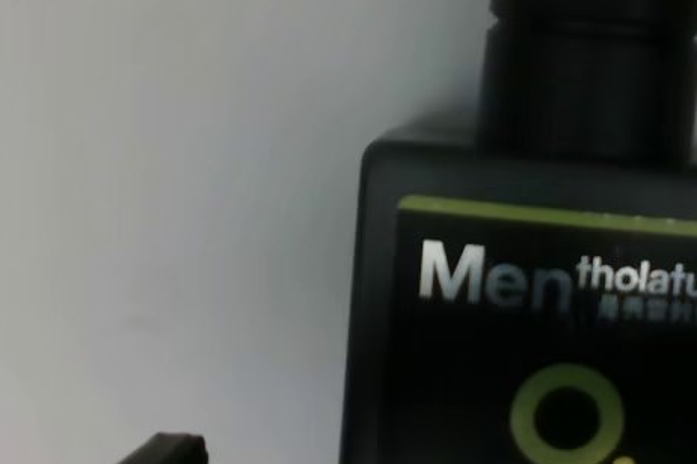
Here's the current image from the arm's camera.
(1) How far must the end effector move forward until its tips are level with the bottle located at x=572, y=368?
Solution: 7mm.
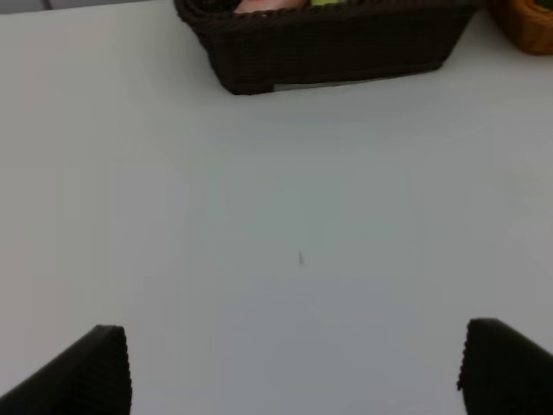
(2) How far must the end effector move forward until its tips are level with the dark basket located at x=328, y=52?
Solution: 411mm.
